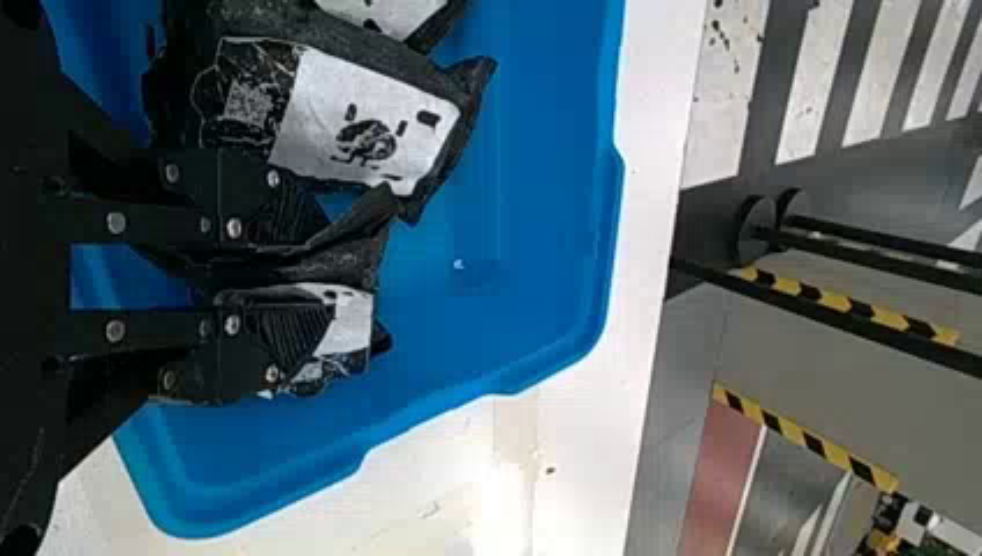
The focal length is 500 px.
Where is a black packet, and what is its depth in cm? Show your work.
Pixel: (274, 82)
Opposite edges: (164, 53), (465, 145)
Span in pixels = √((465 - 164)² + (145 - 53)²) = 315 px
Real span ≈ 11.5 cm
Depth = focal length × real span / span in pixels = 500 × 11.5 / 315 = 18.3 cm
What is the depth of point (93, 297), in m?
0.15
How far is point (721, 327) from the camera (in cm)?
237.4
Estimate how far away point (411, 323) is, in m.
0.29
